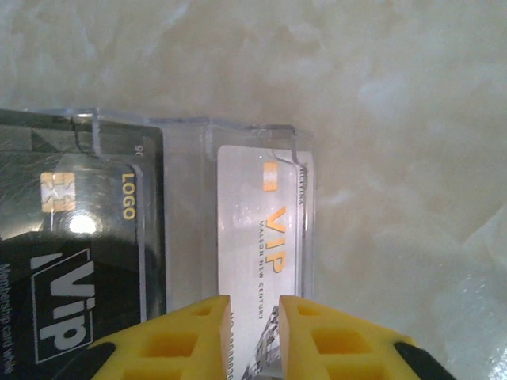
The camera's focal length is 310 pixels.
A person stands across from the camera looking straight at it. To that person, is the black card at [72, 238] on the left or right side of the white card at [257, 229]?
right
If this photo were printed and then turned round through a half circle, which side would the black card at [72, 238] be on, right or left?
right
